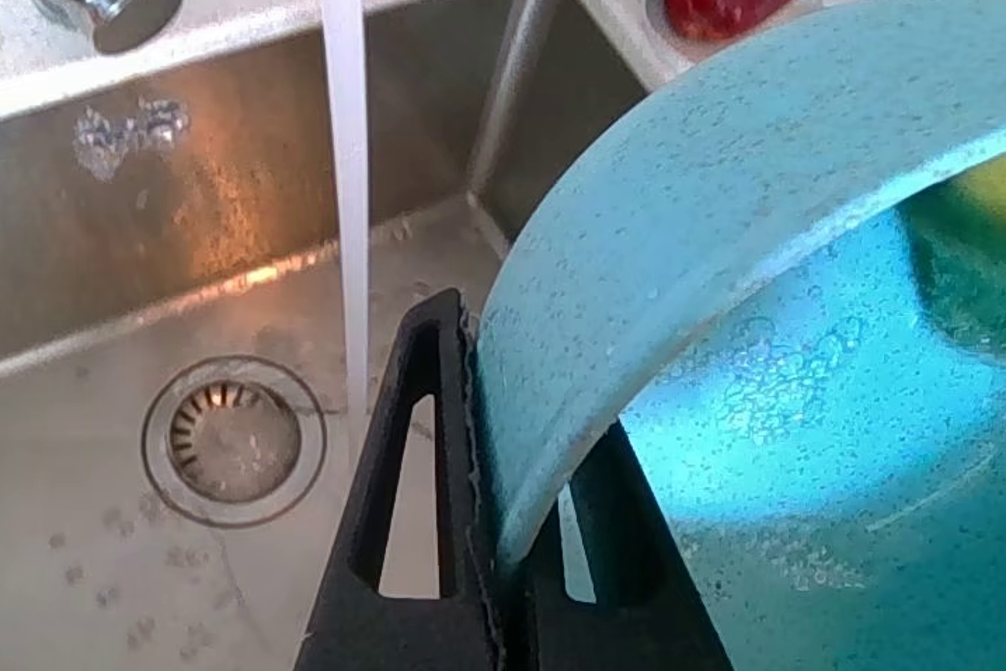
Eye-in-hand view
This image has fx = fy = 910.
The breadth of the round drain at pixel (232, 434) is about 11.6 cm.
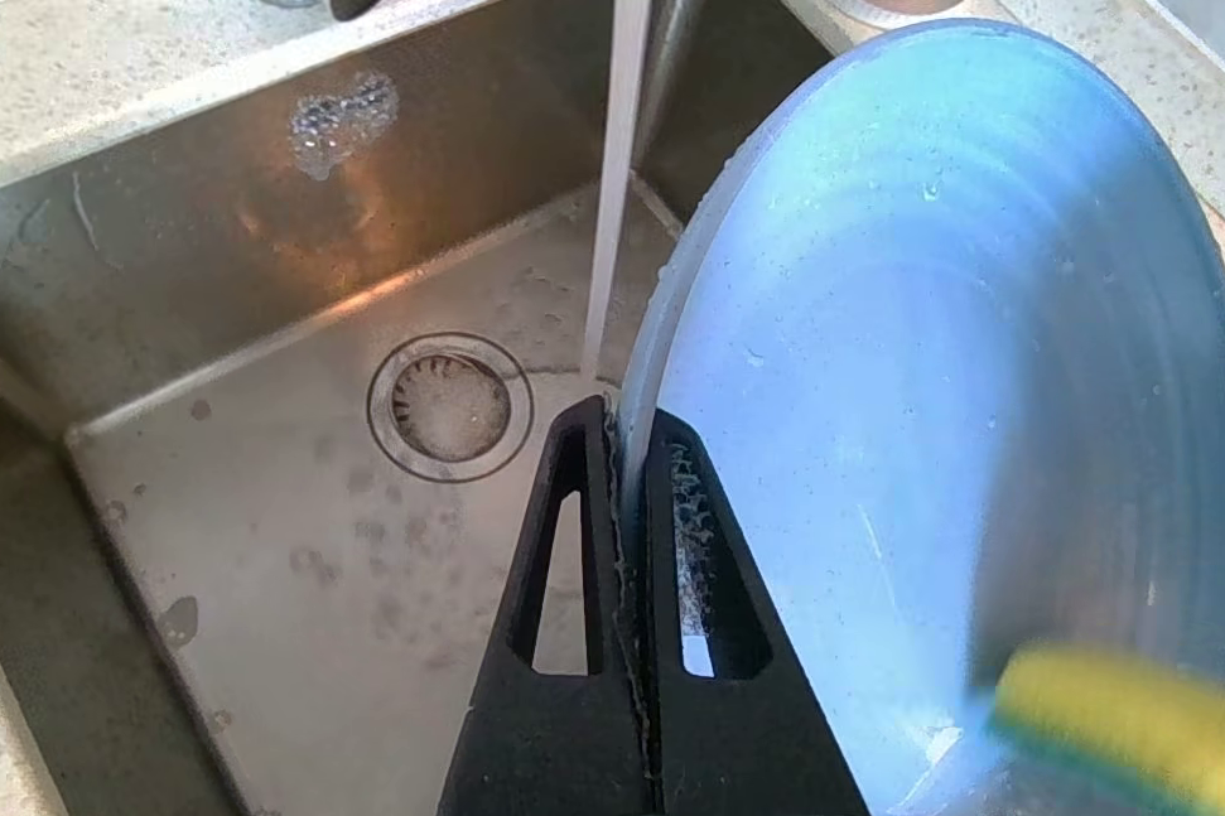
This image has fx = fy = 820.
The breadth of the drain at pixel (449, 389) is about 11.4 cm.
